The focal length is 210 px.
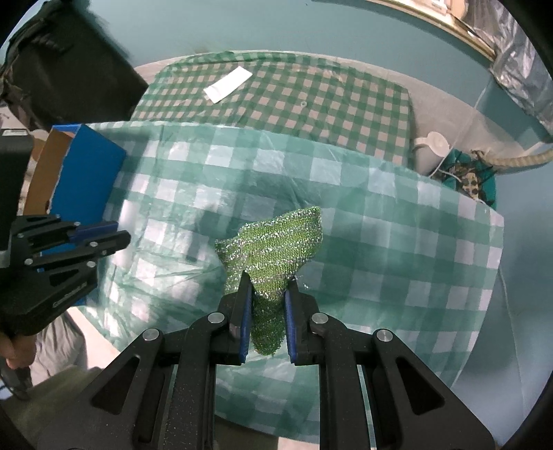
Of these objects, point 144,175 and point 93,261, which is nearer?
point 93,261

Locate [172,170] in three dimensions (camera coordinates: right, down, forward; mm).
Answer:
(-148, -78, 270)

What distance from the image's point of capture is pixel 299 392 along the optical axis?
0.649 ft

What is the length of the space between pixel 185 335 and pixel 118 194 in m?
0.326

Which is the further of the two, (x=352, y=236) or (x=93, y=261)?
(x=352, y=236)

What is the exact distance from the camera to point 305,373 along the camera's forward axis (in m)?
0.202

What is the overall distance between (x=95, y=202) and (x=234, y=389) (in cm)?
35.3

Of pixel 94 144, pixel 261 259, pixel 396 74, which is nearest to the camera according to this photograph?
pixel 261 259

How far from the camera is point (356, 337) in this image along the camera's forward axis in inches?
2.68

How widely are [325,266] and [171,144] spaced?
0.899 ft

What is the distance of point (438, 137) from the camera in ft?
2.126

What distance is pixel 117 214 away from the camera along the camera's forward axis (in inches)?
10.85

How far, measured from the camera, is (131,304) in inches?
9.70

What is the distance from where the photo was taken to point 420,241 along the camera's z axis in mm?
210

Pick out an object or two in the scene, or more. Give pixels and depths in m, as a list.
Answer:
- white jug (432, 147): 0.649 m
- sparkly green cloth (273, 251): 0.105 m
- white paper slip (228, 85): 0.688 m
- smaller green check cloth (294, 97): 0.641 m

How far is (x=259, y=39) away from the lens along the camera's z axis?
0.585 meters

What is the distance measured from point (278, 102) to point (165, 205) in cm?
56.7

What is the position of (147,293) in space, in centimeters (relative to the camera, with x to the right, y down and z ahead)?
(-17.7, 9.5, 24.6)
